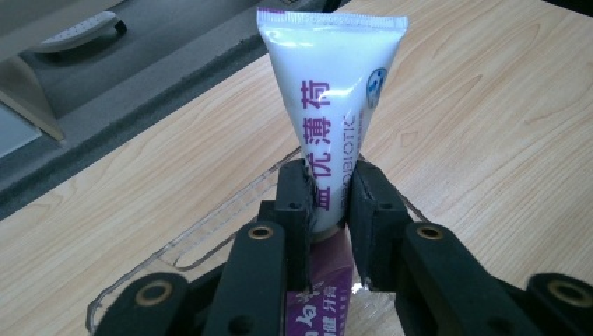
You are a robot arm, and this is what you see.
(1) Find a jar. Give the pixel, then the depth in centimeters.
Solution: no jar in this image
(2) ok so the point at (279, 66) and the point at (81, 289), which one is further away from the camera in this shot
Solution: the point at (81, 289)
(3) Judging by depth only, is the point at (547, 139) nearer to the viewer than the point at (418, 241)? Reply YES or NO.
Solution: NO
